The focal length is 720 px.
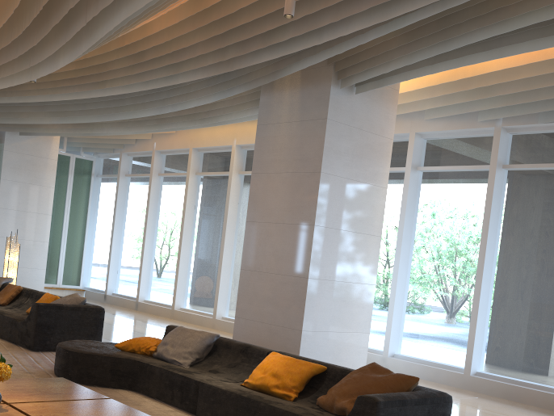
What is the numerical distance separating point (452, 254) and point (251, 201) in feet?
9.84

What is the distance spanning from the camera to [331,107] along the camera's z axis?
856 centimetres

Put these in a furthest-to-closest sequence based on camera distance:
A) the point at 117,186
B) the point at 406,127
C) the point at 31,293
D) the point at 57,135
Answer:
the point at 117,186 > the point at 57,135 > the point at 406,127 > the point at 31,293

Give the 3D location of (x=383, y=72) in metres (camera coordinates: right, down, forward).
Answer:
(1.12, -1.42, 7.78)

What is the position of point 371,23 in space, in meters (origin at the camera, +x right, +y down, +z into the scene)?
(0.81, -1.56, 6.35)

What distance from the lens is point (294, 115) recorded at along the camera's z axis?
29.3 feet

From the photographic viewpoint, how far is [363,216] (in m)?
9.01

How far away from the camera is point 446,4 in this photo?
581 cm

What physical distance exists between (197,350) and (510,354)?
15.0 feet

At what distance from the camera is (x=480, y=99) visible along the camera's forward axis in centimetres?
960

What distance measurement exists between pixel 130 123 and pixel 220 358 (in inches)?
302

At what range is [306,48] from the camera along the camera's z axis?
23.6ft

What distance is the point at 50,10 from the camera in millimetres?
8295

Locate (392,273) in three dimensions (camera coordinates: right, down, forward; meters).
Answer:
(1.71, 0.96, 10.53)

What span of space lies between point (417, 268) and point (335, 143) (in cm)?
284

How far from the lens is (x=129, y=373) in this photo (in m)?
6.65

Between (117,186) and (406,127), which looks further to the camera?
(117,186)

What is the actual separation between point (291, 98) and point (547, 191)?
346 cm

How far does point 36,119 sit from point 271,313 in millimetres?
7488

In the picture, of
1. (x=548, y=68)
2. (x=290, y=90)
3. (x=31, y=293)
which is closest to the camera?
(x=548, y=68)

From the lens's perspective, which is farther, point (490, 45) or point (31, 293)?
point (31, 293)

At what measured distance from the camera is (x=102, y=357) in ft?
21.8
